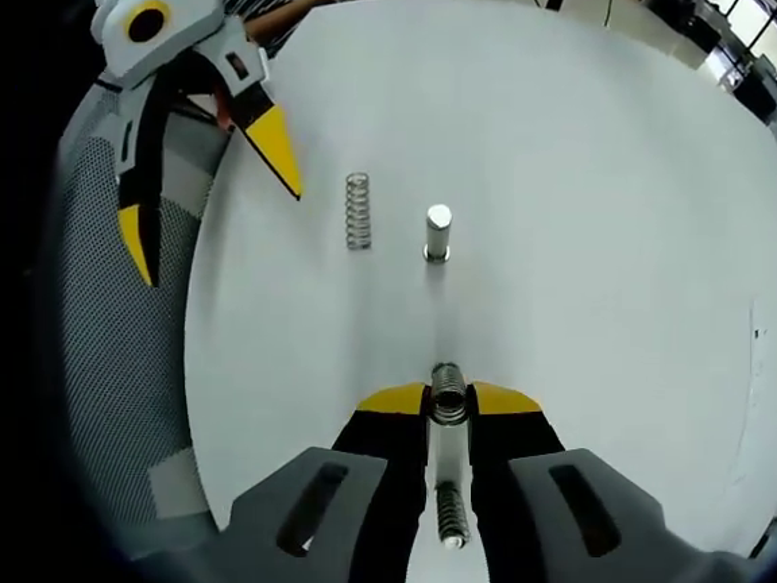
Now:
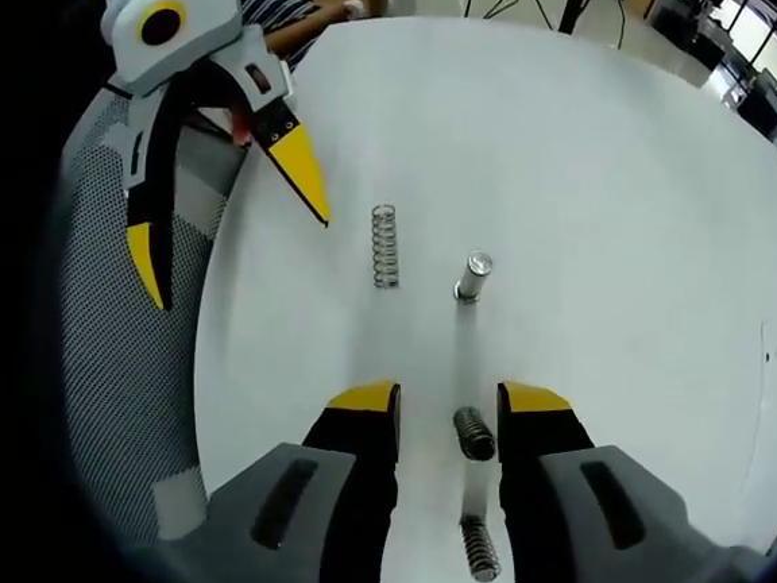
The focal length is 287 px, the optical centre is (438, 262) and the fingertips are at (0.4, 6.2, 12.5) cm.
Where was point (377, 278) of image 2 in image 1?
[349, 240]
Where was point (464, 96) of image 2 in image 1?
[444, 71]
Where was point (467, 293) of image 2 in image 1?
[434, 252]
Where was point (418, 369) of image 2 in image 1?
[392, 329]
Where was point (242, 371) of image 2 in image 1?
[229, 344]
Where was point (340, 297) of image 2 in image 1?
[317, 263]
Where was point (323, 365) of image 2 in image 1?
[303, 333]
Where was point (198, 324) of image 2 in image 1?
[187, 302]
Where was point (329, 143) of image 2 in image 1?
[309, 122]
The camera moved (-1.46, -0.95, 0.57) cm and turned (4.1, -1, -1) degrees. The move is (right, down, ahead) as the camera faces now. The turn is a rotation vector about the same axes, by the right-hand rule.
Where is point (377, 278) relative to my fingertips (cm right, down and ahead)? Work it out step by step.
In image 1: (349, 240)
Lens distortion: too large to triangulate
Estimated depth: about 17.5 cm
Right of the camera = (x - centre x) * depth / focal length = (377 - 438) * 17.5 / 287 = -3.7 cm
Down from the camera = (y - centre y) * depth / focal length = (278 - 262) * 17.5 / 287 = 1.0 cm
From the fingertips = (right, down, depth) - fingertips = (-3.7, 1.0, 17.5) - (0.4, 6.2, 12.5) = (-4.1, -5.2, 5.0) cm
Between the fingers? no
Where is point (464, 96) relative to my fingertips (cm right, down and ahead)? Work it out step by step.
In image 1: (444, 71)
Lens distortion: too large to triangulate
Estimated depth: about 23.7 cm
Right of the camera: about 2.4 cm
Down from the camera: about -15.6 cm
From the fingertips = (right, down, depth) - fingertips = (2.4, -15.6, 23.7) - (0.4, 6.2, 12.5) = (2.0, -21.8, 11.2) cm
Between the fingers? no
